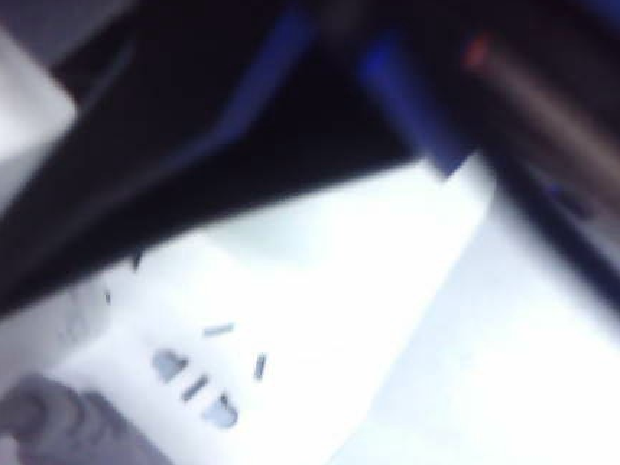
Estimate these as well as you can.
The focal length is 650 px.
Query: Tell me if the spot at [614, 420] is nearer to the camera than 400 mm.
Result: Yes
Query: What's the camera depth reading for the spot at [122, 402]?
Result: 145 mm
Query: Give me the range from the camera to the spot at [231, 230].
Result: 212 mm
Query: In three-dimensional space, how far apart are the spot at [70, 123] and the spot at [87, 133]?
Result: 6 mm
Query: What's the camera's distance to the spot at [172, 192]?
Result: 103 mm
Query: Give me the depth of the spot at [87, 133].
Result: 88 mm
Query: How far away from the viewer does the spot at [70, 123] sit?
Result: 91 mm
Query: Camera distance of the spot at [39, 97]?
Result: 99 mm
